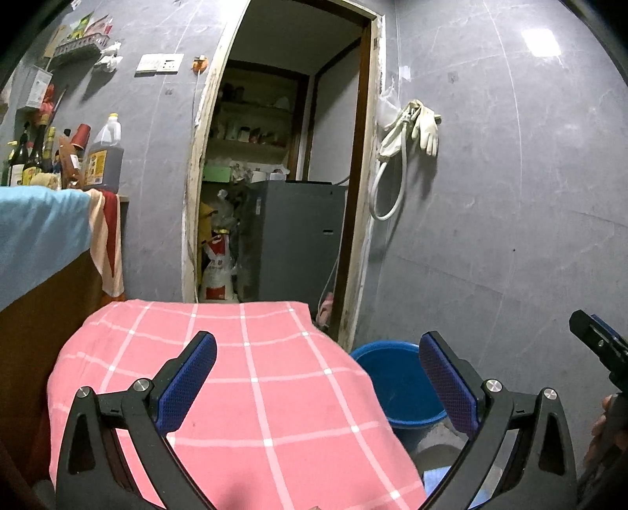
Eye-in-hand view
**Is distance camera to the spot at (x=430, y=314) smaller than 400 millimetres? Return a boolean.**
False

**What depth would a depth sensor at the camera report for the spot at (x=204, y=403)? Roughly is fine.**
Approx. 232 millimetres

**closer to camera: the spot at (x=289, y=465) or the spot at (x=419, y=101)?**
The spot at (x=289, y=465)

**How far is the spot at (x=448, y=237) from me, looking through this camera? Roughly is fine.**
Approx. 785 millimetres

